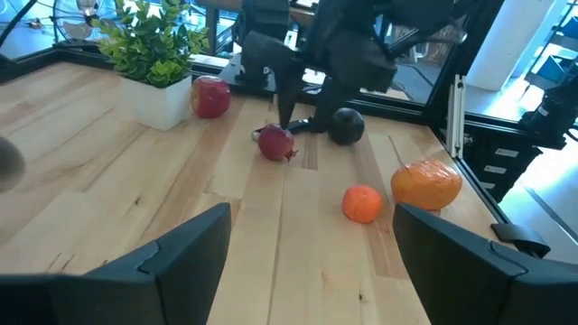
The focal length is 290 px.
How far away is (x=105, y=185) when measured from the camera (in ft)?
1.011

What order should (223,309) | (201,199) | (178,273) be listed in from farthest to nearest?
(201,199)
(223,309)
(178,273)

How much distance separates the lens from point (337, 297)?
0.813 ft

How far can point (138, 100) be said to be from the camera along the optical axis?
0.379 meters

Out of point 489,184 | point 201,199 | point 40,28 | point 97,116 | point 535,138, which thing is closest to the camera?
point 201,199

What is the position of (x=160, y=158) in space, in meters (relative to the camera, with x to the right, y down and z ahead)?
(-0.162, -0.009, 0.361)

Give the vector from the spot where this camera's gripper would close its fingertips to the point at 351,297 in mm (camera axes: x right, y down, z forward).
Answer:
(42, 94, 141)

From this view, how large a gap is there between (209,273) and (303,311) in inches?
6.94

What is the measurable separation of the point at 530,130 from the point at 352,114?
1.405 feet

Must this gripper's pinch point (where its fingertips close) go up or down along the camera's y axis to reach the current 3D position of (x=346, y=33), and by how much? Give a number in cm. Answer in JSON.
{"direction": "up", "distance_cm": 15.4}

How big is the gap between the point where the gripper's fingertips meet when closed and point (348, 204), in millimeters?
223

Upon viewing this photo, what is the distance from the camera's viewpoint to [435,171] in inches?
13.50

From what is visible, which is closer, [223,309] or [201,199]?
[223,309]

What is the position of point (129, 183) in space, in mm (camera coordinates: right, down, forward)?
(-176, 20, 317)

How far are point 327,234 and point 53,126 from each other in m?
0.376

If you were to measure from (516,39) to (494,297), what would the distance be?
14.689 feet

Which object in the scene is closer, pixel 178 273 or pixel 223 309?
pixel 178 273

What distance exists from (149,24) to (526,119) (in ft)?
2.383

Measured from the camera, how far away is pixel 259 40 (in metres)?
0.294

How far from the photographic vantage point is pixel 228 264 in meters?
0.257

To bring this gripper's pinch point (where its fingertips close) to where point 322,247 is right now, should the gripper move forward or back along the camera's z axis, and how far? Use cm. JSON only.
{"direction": "forward", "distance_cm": 18.0}

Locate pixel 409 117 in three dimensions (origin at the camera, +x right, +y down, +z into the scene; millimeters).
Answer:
(236, -95, 580)

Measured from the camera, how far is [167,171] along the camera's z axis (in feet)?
1.124

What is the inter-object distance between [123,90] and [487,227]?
0.489m

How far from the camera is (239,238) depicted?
0.926 feet

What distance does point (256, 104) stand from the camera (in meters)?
0.537

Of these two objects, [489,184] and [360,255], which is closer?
[360,255]
